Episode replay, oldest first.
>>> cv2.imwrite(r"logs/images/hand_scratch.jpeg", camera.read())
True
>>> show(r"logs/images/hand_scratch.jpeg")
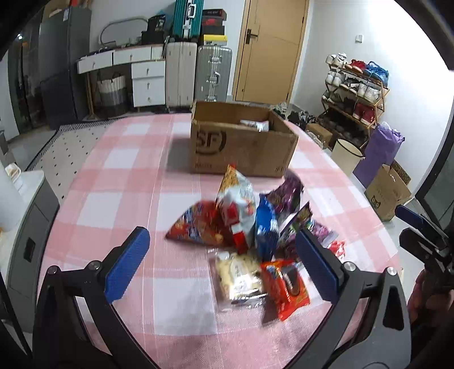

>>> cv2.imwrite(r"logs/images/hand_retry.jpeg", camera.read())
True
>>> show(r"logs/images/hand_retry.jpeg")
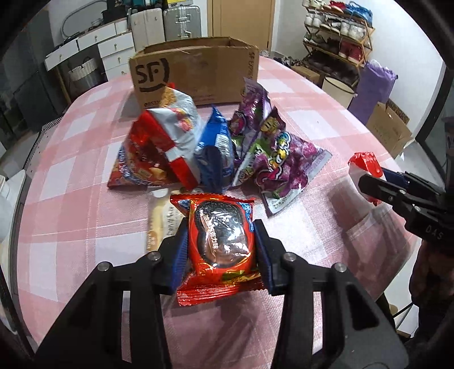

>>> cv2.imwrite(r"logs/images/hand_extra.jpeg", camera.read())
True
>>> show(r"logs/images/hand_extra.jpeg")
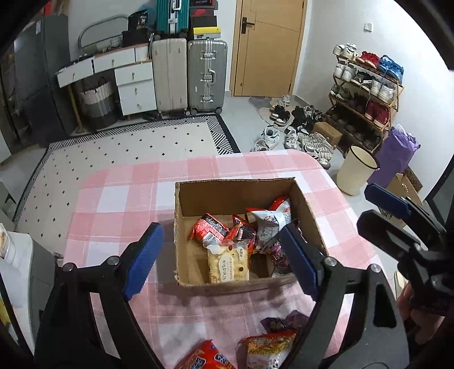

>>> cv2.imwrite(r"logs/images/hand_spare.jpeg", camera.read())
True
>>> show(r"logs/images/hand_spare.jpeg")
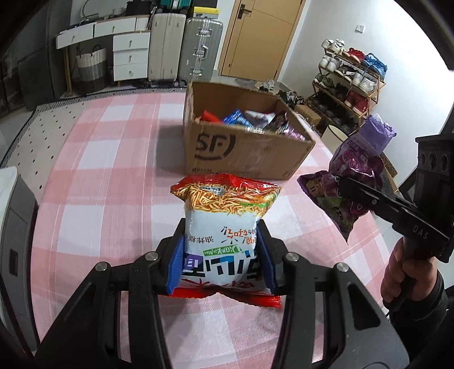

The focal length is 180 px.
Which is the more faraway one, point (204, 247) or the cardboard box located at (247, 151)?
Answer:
The cardboard box located at (247, 151)
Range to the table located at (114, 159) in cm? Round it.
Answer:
30 cm
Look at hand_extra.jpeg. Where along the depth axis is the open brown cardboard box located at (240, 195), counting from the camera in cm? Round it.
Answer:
36 cm
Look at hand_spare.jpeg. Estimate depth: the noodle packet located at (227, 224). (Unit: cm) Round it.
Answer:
10 cm
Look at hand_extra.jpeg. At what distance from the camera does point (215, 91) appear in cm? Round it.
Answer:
181 cm
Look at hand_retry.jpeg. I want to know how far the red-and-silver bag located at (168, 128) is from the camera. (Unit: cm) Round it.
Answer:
15 cm
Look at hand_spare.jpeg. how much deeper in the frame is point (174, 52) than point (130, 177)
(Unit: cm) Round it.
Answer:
123 cm
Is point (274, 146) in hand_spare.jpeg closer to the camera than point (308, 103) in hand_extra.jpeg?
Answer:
Yes
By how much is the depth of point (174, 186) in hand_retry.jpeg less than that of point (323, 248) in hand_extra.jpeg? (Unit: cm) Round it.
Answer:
4 cm
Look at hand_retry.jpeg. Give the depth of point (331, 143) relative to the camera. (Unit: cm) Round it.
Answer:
28 cm
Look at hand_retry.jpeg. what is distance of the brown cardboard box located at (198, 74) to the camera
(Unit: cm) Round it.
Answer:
27 cm
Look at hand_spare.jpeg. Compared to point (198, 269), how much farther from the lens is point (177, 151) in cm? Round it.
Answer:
26 cm
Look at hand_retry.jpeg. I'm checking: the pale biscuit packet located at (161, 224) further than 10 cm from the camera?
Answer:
Yes
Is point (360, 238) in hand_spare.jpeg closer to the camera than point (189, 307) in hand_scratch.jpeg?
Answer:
No
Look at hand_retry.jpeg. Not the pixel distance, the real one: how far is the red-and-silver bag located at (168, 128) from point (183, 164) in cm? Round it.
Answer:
4 cm
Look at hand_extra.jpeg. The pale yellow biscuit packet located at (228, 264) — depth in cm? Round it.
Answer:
29 cm
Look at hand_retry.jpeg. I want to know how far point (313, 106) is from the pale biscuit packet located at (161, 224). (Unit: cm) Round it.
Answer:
41 cm
